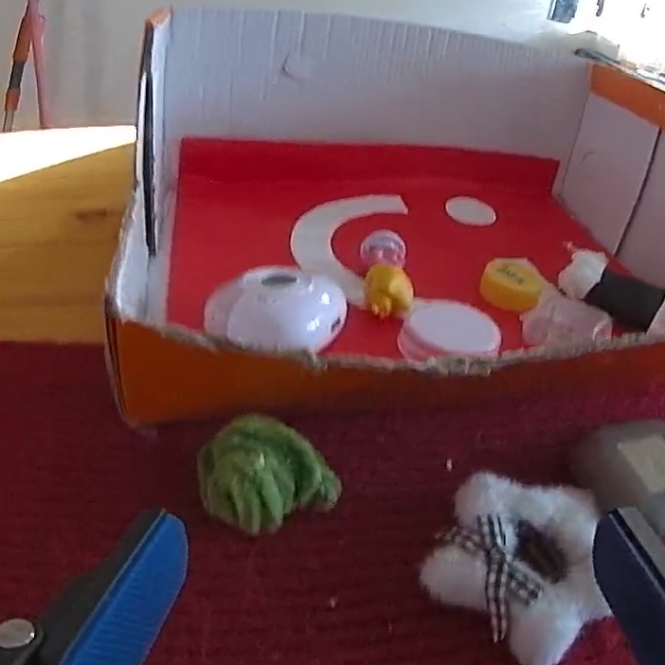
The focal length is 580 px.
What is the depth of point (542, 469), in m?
0.200
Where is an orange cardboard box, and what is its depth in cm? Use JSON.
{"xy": [253, 74], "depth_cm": 30.7}
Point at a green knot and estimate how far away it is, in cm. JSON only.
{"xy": [258, 472], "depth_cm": 14.9}
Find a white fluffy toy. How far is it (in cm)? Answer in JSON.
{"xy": [516, 558], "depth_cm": 15.4}
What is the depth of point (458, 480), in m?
0.191
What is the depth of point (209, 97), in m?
0.305
